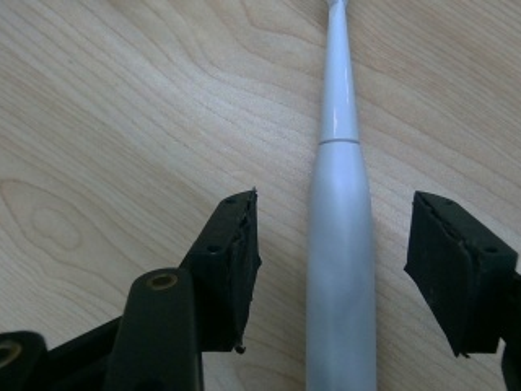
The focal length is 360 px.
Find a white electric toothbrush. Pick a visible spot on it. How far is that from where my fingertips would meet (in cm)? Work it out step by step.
Where the fingertips would meet: at (331, 216), depth ~ 11.2 cm
White electric toothbrush: at (341, 245), depth ~ 11.1 cm
Ahead = object depth - fingertip depth = 11.1 - 11.2 = -0.1 cm
Right of the fingertips ~ 0.3 cm
Down from the fingertips ~ 0.9 cm
Distance = sqrt(ahead**2 + right**2 + down**2) = sqrt((-0.1)**2 + 0.3**2 + 0.9**2) = 1.0 cm
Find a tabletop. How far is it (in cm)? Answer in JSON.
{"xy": [80, 121], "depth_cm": 15.1}
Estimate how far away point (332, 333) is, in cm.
9.3
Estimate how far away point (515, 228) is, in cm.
14.2
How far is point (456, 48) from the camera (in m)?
0.150
